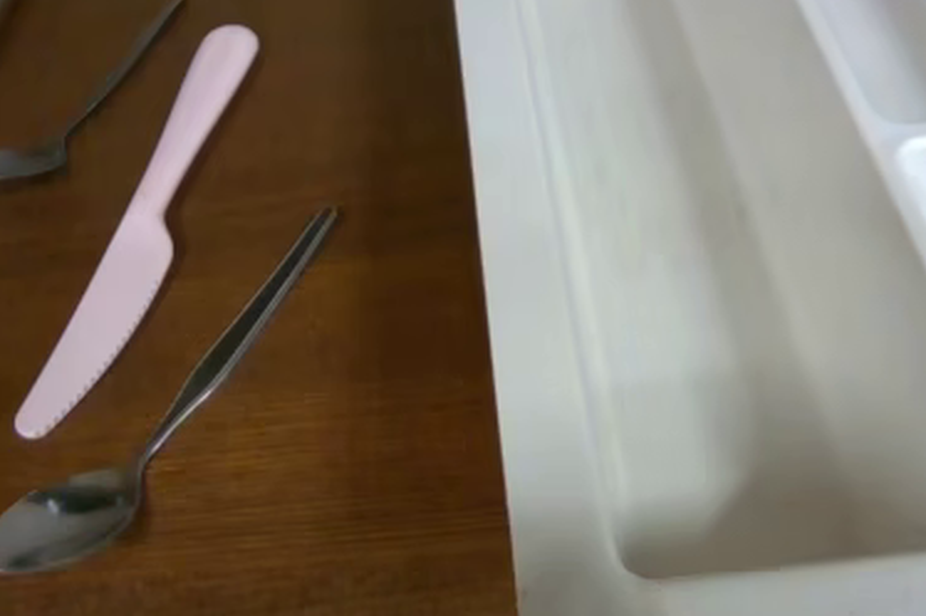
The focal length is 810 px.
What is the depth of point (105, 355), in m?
0.238
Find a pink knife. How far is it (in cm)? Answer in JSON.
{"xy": [134, 260], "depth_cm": 25.5}
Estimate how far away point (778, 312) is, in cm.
21.9
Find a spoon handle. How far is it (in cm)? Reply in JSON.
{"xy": [233, 342], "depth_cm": 23.6}
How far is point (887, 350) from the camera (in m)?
0.185
